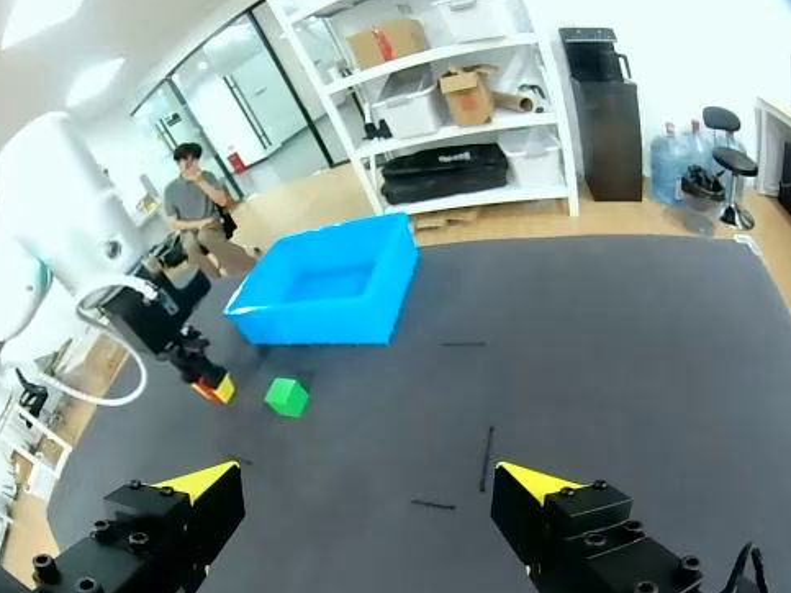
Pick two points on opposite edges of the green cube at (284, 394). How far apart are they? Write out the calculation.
Actual size ≈ 4.7 cm
Endpoints: (269, 387), (307, 406)
Size in pixels = √((307 − 269)² + (406 − 387)²) = 42 px
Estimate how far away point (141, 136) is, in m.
3.234
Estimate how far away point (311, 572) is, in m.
0.243
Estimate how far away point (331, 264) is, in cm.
51.8
